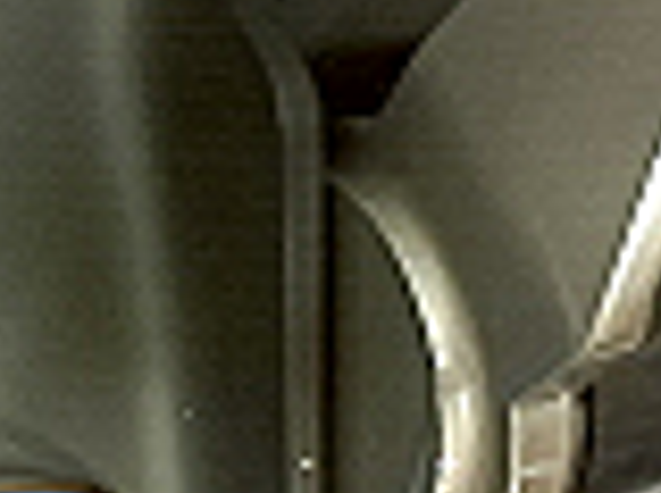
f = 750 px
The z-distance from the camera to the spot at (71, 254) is 0.196 m.
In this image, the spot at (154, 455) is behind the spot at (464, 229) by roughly 0.050 m.
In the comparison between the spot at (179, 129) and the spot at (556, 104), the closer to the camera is the spot at (556, 104).
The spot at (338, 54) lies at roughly 0.265 m from the camera.
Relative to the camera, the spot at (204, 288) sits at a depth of 0.203 m.
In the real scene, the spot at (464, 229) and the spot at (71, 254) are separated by 0.103 m, point to point.
